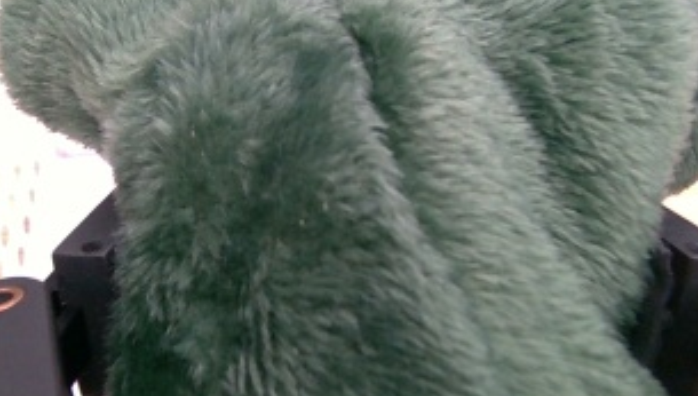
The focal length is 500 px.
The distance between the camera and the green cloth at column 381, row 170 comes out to 0.057 metres.
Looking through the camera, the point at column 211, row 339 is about 0.057 metres away.
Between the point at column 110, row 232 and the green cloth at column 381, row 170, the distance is 0.047 metres.
